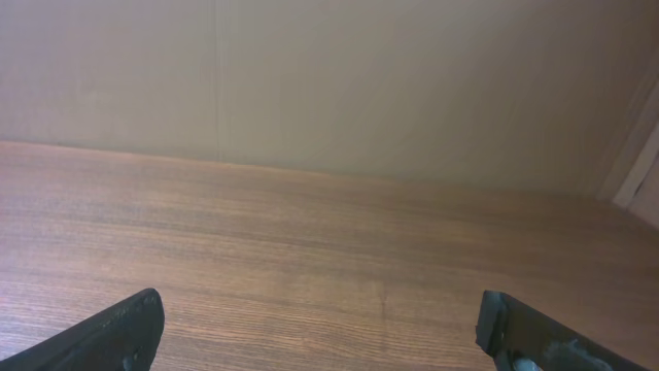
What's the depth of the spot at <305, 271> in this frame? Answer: Looks like 0.385 m.
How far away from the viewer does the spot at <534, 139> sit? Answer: I'd say 0.610 m.
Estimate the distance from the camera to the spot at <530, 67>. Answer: It's 0.558 m away.
